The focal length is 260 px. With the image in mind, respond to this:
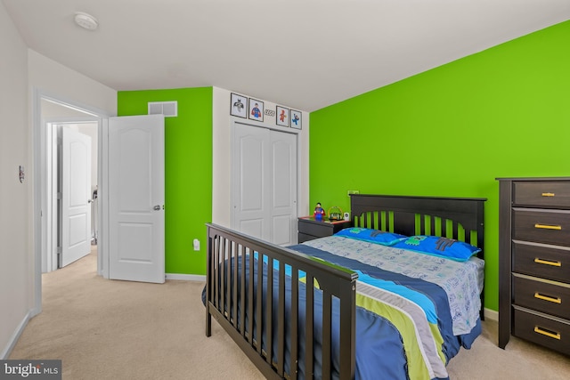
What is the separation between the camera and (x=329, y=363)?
1.02m

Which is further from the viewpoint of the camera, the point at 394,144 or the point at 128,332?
the point at 394,144

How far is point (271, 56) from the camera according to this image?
2529mm

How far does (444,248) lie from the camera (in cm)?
227

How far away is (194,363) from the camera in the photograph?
1776 mm

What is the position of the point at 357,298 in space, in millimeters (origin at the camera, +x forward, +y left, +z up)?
(1457, -405, -606)

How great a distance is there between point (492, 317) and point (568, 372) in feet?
2.22

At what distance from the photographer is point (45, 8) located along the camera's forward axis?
1.84 metres

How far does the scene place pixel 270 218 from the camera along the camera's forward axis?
160 inches

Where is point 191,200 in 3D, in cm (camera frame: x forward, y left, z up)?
(336, 120, -14)

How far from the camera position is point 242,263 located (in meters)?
1.64

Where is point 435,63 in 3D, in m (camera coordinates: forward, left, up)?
(2.65, -1.53, 1.29)

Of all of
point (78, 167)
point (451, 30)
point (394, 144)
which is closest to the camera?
point (451, 30)

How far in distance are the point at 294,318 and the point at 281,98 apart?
319 centimetres

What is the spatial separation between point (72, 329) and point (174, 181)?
1.78 m

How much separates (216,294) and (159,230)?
1.62 m

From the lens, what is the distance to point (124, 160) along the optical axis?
10.7 ft

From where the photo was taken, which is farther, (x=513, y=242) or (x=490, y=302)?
(x=490, y=302)

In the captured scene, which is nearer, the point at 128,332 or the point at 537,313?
the point at 537,313

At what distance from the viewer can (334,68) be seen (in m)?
2.77

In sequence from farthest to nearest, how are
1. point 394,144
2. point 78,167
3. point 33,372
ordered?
point 78,167
point 394,144
point 33,372

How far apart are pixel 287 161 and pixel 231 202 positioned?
4.06 feet

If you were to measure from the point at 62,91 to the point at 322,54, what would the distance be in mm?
2682
